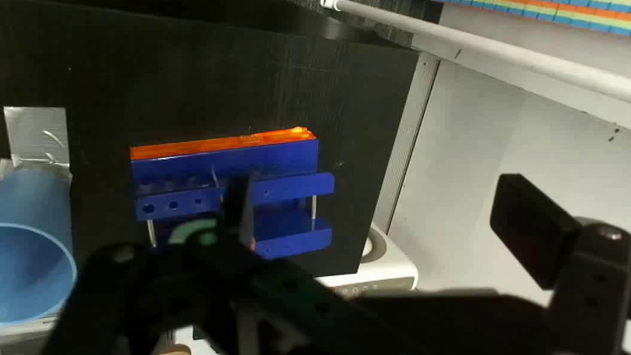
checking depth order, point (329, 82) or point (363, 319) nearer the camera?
Point (363, 319).
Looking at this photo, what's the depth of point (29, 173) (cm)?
About 39.3 cm.
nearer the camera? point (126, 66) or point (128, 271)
Point (128, 271).
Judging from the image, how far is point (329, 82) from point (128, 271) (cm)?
About 41.4 cm.
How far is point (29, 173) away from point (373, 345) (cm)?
About 42.2 cm.
